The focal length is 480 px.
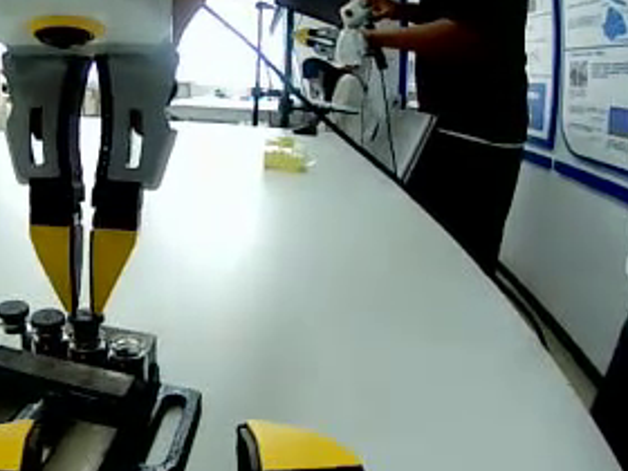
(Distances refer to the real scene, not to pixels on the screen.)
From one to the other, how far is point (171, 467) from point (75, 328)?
0.088 meters

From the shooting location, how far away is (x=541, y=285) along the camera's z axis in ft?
7.659

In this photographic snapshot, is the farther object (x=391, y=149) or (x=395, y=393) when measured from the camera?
(x=391, y=149)

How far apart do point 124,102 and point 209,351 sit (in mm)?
186

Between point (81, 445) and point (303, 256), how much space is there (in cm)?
36.9

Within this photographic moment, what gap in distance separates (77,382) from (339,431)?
0.151 metres

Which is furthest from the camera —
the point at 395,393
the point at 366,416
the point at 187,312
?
the point at 187,312

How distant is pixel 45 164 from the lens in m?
0.212

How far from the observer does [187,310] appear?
14.64 inches

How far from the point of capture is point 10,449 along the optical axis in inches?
3.08

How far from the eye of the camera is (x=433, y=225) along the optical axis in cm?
72.7

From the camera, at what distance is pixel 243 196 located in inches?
30.00

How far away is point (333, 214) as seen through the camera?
2.365ft

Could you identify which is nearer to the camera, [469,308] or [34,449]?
[34,449]

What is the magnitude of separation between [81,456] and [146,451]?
0.047 m

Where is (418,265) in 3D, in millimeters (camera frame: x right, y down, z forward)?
(125, 36, 550)

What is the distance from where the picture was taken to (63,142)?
0.705ft

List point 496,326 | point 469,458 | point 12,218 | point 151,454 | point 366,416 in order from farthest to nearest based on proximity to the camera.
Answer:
point 12,218 > point 496,326 > point 366,416 > point 469,458 > point 151,454

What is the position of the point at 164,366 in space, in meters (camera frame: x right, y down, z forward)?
(-0.095, 0.088, 0.293)

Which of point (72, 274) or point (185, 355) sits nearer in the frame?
point (72, 274)

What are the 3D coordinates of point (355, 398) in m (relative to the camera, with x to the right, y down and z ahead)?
(0.032, 0.104, 0.296)

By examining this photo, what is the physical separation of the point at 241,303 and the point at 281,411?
0.142 metres

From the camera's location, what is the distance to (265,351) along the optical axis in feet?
1.098
